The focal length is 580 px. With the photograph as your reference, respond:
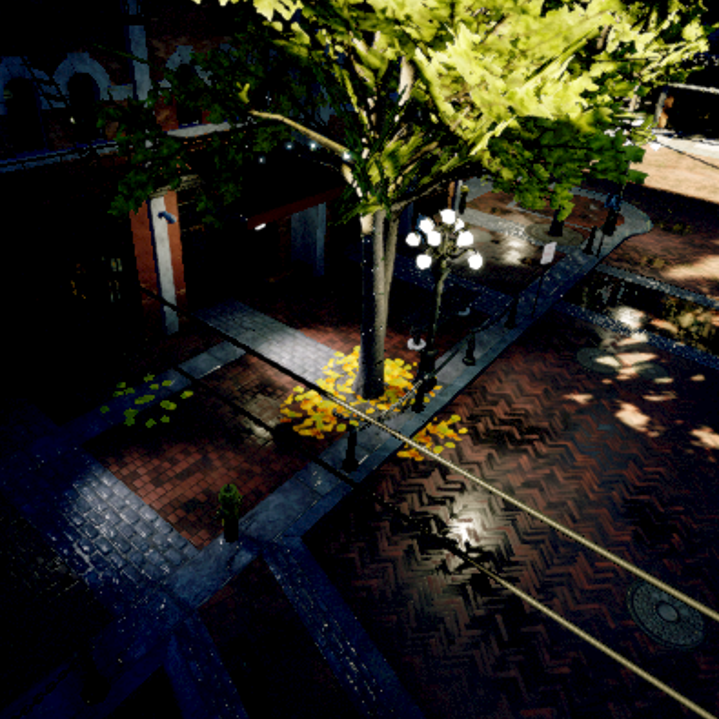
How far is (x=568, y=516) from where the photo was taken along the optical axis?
9.45m

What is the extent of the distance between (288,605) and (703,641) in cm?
538

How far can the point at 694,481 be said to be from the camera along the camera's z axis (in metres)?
10.2

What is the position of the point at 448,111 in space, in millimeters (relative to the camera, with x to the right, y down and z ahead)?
(978, -2722, 6150)

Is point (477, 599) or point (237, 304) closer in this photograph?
point (477, 599)

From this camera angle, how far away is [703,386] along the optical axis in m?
12.5

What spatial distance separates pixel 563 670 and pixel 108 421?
794 centimetres

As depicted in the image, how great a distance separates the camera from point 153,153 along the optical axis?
6260mm

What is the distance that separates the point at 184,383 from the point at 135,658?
17.1ft

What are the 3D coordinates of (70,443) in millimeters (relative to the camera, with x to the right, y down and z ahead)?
(-4816, 1355, 9877)

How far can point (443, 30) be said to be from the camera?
5.58 metres

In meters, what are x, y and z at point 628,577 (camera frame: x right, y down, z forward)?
(3.83, 3.06, 8.61)

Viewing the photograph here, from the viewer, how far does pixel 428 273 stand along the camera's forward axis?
51.8 ft

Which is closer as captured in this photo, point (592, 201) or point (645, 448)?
point (645, 448)

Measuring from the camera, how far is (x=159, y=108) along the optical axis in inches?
408

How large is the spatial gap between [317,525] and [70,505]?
145 inches

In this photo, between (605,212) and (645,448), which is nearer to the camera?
(645,448)

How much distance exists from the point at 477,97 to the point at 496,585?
6.40 m

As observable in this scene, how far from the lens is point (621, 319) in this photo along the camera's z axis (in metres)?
14.6

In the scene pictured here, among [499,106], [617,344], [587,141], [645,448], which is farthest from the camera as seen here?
[617,344]

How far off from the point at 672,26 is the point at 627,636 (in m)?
15.2

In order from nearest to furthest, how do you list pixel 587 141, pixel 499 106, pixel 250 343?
1. pixel 499 106
2. pixel 587 141
3. pixel 250 343

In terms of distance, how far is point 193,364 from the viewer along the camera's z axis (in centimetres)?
1182
